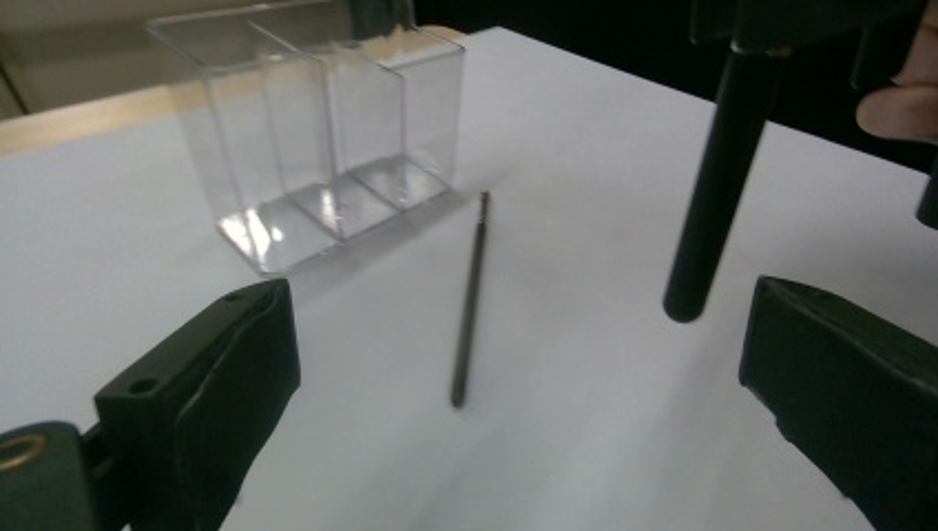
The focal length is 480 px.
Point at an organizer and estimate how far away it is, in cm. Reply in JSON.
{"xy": [315, 82], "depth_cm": 18.9}
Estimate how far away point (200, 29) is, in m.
0.20
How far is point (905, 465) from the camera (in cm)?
6.2
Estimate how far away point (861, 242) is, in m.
0.29
